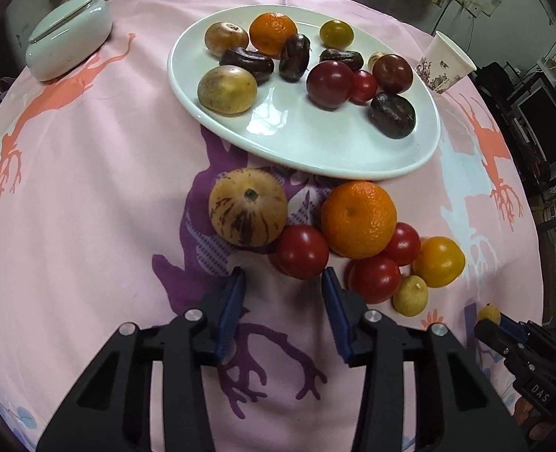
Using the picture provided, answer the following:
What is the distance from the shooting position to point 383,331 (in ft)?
0.220

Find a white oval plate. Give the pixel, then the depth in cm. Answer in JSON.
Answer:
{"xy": [320, 152], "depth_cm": 15.4}

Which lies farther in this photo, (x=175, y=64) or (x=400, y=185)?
(x=400, y=185)

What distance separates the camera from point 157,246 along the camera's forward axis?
122mm

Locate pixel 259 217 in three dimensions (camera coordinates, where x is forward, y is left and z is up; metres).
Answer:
(0.107, 0.008, 0.004)

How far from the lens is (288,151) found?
0.147 m

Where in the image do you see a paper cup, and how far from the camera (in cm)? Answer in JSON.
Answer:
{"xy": [445, 65], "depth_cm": 17.2}

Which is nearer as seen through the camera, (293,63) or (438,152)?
(293,63)

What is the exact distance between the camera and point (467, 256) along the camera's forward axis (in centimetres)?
16.4

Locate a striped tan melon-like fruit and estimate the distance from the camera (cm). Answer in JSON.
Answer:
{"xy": [248, 212], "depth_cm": 10.6}

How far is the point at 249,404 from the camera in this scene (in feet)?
0.349

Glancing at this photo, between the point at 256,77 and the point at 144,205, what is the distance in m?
0.124

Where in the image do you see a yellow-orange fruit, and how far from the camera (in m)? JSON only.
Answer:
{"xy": [438, 261], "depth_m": 0.126}

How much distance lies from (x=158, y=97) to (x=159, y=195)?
0.089 metres

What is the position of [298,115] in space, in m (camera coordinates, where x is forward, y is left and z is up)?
(0.162, -0.015, 0.085)

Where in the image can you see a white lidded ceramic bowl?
(68,39)

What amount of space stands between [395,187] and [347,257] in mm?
83

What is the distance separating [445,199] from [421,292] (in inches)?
4.28

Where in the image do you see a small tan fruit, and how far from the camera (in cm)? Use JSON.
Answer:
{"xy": [411, 295], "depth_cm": 12.5}

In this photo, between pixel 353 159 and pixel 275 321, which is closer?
pixel 275 321

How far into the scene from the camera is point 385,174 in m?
0.124

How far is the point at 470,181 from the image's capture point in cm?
18.9

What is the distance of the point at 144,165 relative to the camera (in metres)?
0.132
